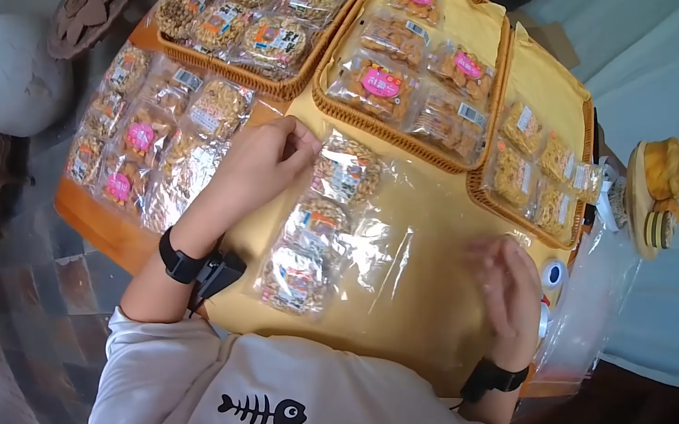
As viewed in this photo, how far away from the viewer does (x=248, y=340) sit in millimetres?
305

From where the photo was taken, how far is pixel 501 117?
0.352 meters

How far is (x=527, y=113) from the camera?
0.332m

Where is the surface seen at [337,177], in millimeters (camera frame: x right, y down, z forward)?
(-3, -41, 339)

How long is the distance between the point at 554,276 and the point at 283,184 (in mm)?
463

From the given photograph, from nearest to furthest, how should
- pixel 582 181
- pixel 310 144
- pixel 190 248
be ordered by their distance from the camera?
pixel 190 248 < pixel 310 144 < pixel 582 181

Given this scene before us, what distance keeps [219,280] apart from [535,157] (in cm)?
45.4

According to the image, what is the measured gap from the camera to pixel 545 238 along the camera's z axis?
14.34 inches

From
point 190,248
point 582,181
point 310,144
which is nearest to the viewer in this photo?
point 190,248

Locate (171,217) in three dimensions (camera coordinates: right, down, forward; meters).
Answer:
(-0.211, 0.010, 0.317)

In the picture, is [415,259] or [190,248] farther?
[415,259]

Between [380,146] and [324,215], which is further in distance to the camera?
[380,146]

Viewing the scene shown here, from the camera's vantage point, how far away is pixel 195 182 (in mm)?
320

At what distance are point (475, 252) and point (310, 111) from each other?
0.267 metres

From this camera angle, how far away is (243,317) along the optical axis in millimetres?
340

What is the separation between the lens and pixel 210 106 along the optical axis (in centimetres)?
32.2

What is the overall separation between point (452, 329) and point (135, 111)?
54.7 centimetres

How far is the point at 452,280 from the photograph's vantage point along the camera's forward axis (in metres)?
0.360

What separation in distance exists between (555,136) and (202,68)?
547 millimetres

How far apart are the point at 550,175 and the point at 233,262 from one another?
1.547ft

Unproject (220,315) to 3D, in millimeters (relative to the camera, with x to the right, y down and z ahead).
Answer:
(-158, 141, 343)

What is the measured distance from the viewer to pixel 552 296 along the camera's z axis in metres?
0.394
